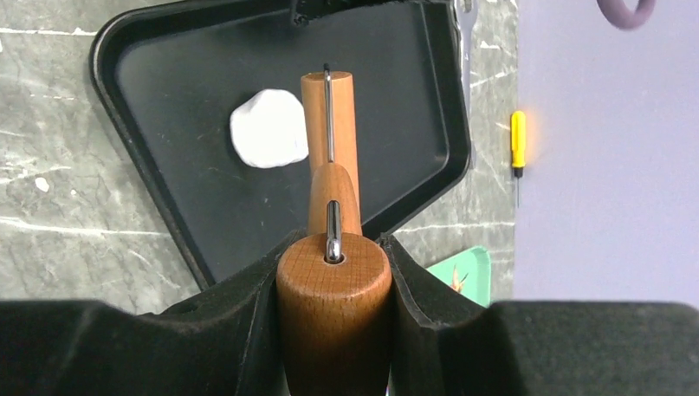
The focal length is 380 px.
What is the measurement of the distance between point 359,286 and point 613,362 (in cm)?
6.6

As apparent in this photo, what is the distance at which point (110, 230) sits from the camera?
9.77 inches

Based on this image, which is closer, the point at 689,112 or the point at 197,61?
the point at 197,61

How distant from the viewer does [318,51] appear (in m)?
0.33

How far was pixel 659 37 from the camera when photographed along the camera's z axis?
0.42 metres

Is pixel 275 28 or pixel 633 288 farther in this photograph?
pixel 633 288

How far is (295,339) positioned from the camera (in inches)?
3.75

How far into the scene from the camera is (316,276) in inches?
3.79

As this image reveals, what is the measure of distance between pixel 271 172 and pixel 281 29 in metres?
0.12

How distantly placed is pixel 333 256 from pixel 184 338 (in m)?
0.06

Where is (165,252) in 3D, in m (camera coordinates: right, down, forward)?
(-0.133, 0.039, 0.272)

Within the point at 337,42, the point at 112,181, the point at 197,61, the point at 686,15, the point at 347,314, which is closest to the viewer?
the point at 347,314

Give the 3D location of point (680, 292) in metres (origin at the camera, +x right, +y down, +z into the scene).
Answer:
(0.415, 0.118, 0.460)

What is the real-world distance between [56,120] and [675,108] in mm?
589

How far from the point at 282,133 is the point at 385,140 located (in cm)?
13.8

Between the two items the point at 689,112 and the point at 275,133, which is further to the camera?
the point at 689,112

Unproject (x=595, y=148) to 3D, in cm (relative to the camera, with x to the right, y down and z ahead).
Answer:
(33.3, -6.7, 49.8)

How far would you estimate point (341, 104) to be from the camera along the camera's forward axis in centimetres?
19.9

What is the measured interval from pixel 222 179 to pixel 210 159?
0.02m

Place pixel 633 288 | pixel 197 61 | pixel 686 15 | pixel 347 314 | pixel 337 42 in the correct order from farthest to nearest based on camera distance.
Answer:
pixel 633 288
pixel 686 15
pixel 337 42
pixel 197 61
pixel 347 314

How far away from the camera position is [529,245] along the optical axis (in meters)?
0.61

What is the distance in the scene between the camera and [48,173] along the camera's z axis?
8.79 inches

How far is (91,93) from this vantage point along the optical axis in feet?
0.76
